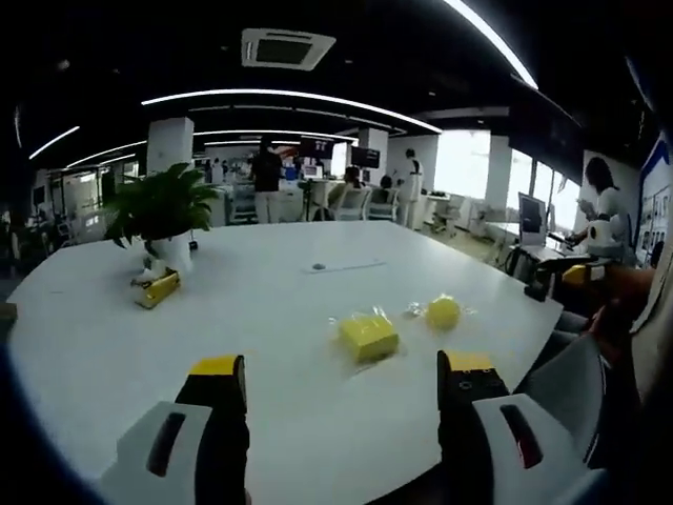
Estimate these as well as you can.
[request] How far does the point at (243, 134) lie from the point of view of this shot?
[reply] approx. 5.579 m
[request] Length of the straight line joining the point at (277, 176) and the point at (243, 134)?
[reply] approx. 4.323 m
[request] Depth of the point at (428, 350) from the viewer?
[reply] approx. 0.370 m
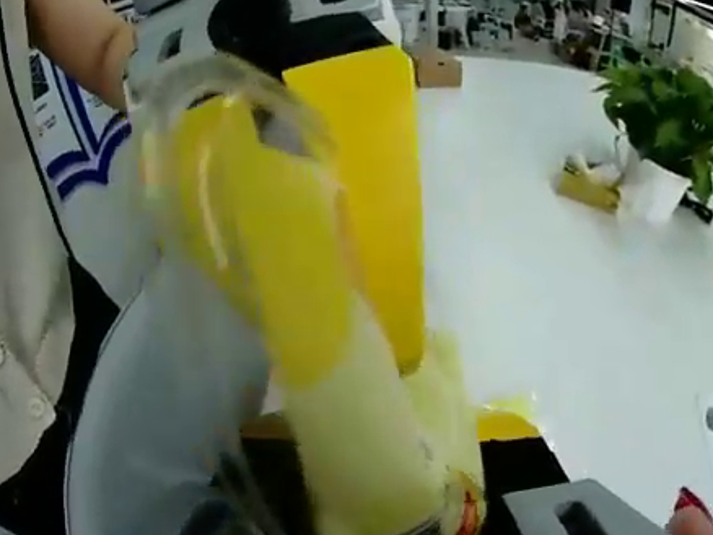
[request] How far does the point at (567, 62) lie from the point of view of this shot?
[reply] approx. 3.881 m
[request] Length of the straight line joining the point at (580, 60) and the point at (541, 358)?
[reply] approx. 5.763 m
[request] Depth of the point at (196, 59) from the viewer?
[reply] approx. 0.064 m
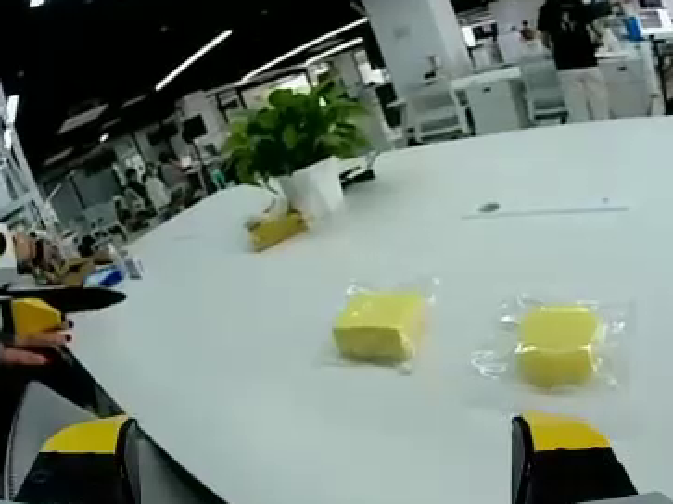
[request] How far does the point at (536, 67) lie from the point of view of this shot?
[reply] approx. 2.641 m
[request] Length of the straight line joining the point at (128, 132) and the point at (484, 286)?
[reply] approx. 6.421 m
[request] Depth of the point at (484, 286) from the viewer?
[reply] approx. 0.460 m
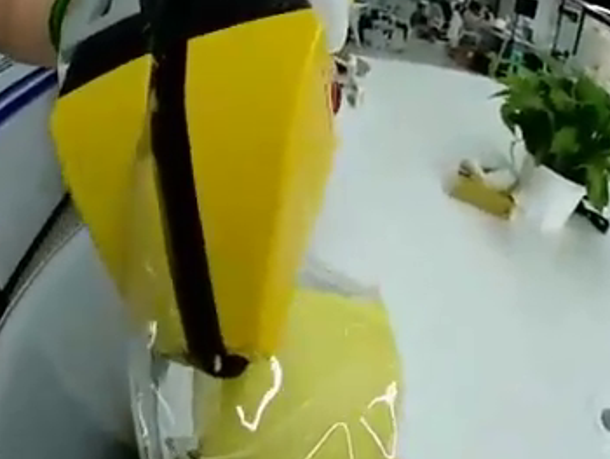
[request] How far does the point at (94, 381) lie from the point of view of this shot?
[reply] approx. 0.323 m
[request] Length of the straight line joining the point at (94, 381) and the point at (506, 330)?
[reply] approx. 0.530 m
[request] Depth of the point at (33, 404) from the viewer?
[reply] approx. 0.244 m
